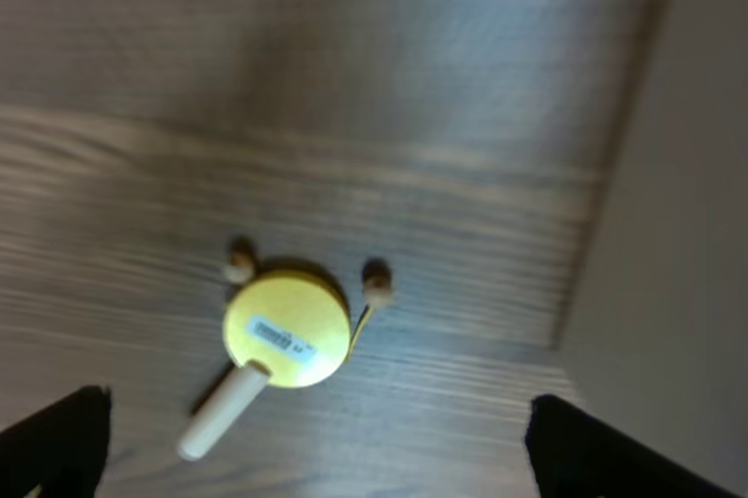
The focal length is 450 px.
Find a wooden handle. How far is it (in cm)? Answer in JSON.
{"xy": [244, 382], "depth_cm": 18.3}
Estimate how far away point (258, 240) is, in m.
0.171
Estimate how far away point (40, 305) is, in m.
0.193
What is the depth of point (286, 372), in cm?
18.3
